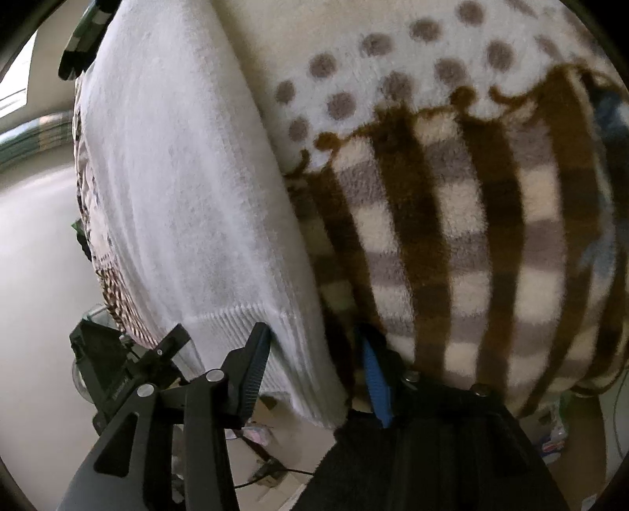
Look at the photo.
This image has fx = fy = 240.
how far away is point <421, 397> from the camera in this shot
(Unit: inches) 2.7 in
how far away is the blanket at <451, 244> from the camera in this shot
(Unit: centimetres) 7.7 cm
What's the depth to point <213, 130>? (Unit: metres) 0.093 m
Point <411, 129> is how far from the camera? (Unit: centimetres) 6.9 cm
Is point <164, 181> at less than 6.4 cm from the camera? no
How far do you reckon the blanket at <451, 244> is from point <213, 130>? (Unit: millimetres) 112 mm
